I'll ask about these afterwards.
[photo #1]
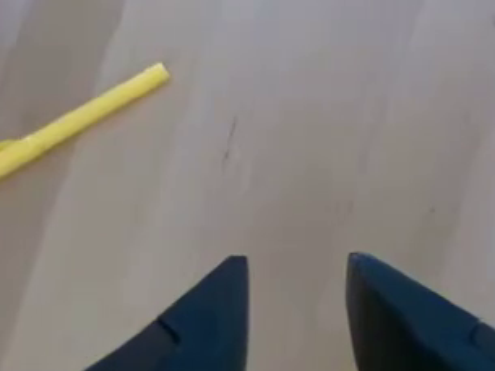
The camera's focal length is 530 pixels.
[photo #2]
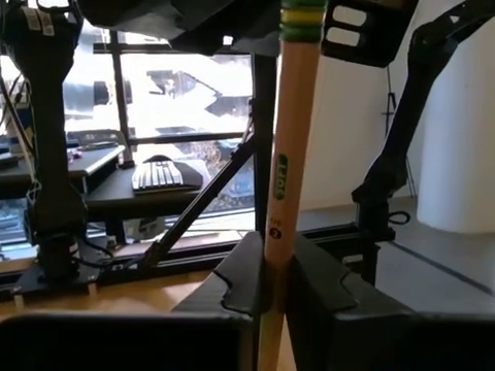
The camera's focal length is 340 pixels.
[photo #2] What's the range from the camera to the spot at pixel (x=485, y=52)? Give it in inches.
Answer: Around 110.3 inches
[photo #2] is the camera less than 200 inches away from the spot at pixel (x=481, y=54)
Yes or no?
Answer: Yes
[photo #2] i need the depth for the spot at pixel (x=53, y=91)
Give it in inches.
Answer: Around 17.2 inches
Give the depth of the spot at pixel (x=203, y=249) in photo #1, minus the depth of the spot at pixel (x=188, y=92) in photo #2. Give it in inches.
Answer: -107.2 inches
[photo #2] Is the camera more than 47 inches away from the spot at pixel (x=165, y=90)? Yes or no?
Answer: Yes
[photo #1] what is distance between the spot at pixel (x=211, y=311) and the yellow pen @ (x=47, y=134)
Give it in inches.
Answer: Around 8.2 inches
